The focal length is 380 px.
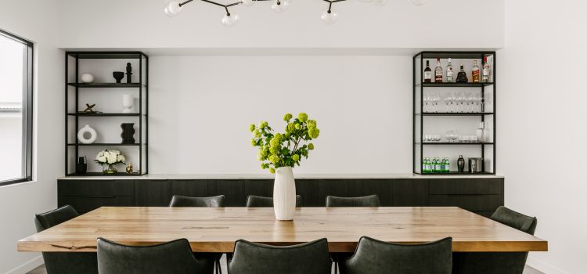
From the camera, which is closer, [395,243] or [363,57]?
[395,243]

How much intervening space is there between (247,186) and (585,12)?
3.57 metres

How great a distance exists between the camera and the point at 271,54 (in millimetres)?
4664

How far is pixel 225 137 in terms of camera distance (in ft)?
15.5

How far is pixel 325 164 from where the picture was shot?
4.71 m

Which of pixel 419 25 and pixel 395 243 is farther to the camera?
pixel 419 25

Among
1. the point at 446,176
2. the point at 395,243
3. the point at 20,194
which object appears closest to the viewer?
the point at 395,243

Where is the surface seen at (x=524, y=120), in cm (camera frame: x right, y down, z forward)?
(247, -18, 404)

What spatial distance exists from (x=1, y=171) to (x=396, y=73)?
428 cm

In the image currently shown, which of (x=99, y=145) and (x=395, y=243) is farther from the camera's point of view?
(x=99, y=145)

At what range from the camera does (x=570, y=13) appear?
11.3 feet

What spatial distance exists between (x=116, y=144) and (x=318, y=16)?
2.79 meters

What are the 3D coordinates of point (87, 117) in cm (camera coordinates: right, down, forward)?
(-253, -24, 465)

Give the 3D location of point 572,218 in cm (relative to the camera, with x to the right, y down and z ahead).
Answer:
(250, 73, 339)

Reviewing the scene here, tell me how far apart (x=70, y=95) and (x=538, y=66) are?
5.19 m

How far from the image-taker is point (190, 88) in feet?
15.4

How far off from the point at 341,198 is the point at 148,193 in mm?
2232

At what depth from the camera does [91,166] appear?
4.69 meters

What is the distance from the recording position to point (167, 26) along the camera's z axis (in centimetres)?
434

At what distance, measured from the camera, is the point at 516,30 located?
4172mm

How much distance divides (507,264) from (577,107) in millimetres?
1994

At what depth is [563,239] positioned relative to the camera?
349cm

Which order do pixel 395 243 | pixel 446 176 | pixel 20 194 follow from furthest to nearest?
1. pixel 446 176
2. pixel 20 194
3. pixel 395 243
